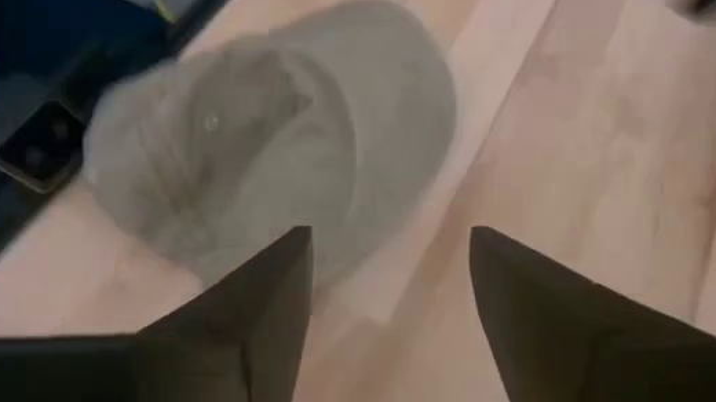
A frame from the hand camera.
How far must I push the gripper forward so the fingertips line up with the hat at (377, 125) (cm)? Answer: ~12.1 cm
